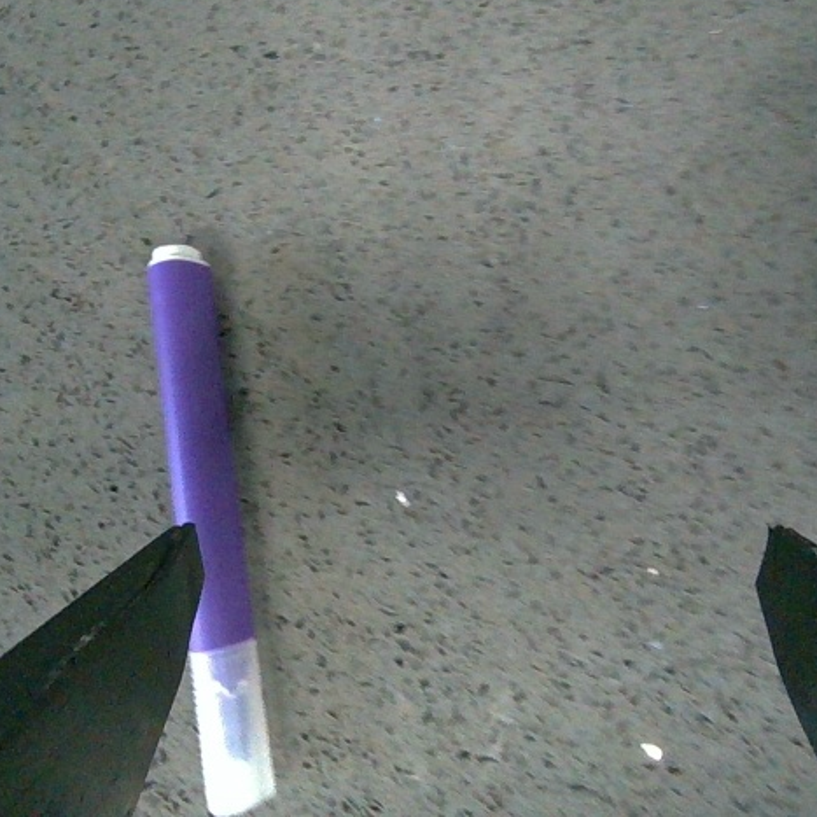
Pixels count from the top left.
Question: can u tell if the purple pen at pixel (x=202, y=485) is left or right of gripper
Answer: left

Question: Report the distance the purple pen at pixel (x=202, y=485) lies ahead of the fingertips along the gripper's heading. Measure in millimetres. Number only.
Answer: 57

